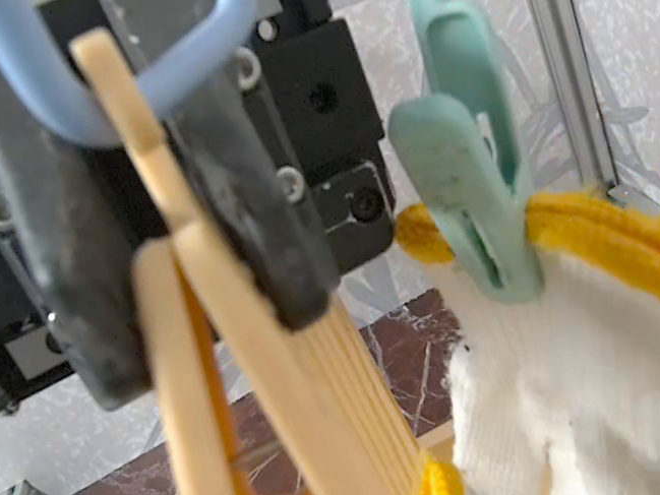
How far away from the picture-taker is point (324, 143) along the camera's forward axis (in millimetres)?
153

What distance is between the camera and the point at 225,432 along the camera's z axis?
7.4cm

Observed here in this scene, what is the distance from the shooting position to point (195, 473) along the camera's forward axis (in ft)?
0.23

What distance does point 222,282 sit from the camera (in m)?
0.07

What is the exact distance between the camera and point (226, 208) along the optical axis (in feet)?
0.24

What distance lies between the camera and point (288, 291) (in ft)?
0.23

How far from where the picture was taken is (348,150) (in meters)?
0.16

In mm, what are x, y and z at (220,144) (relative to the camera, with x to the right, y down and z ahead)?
(-11, -10, 75)

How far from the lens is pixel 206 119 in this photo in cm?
7.7

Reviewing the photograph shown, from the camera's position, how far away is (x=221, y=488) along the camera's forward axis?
0.07 meters
